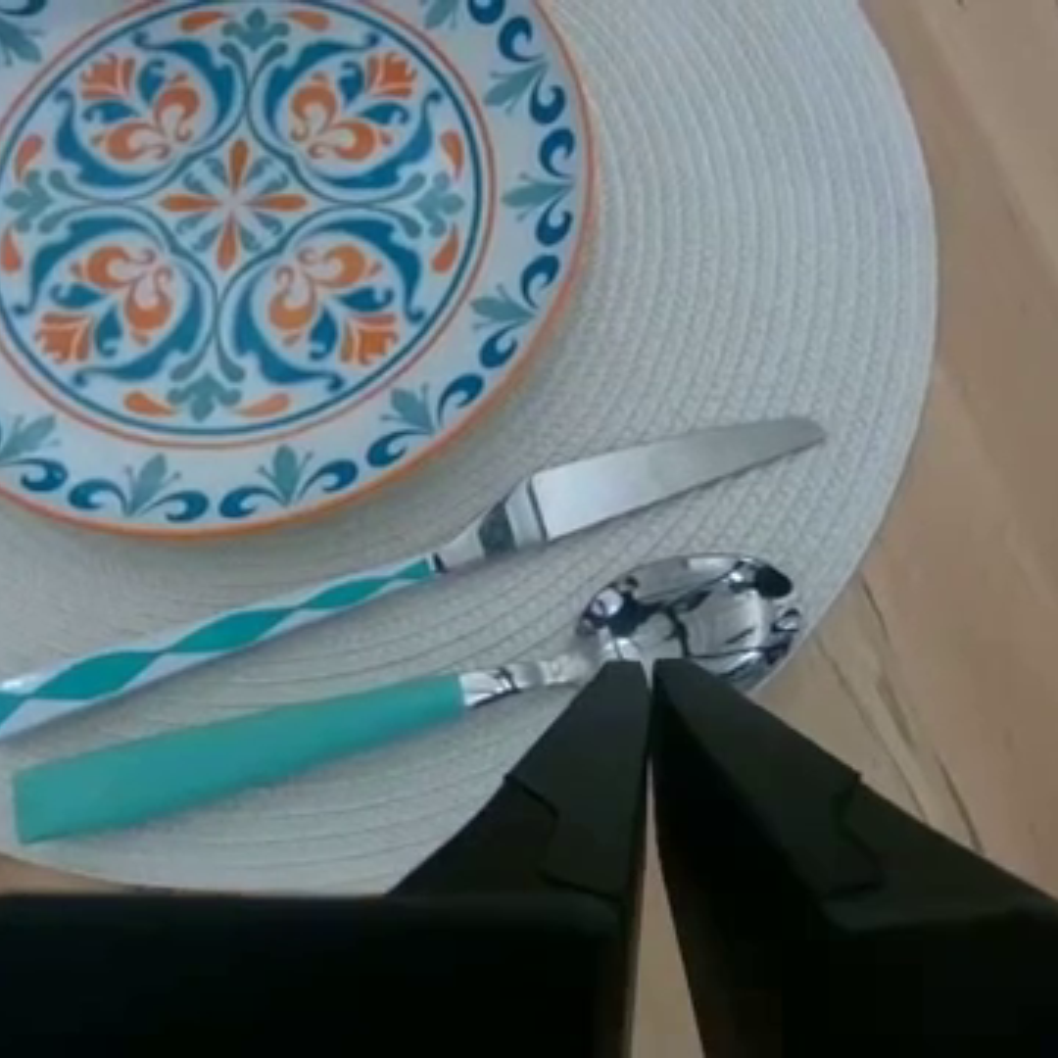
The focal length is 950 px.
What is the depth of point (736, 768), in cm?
7.5
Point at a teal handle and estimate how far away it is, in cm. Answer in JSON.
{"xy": [113, 789], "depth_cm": 22.3}
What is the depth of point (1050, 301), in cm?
26.2
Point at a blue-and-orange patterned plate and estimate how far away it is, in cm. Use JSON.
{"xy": [216, 216], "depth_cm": 26.8}
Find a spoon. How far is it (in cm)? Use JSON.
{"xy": [700, 606], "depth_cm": 22.8}
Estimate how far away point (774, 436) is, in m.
0.252
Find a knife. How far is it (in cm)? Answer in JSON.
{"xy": [615, 483], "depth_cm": 24.8}
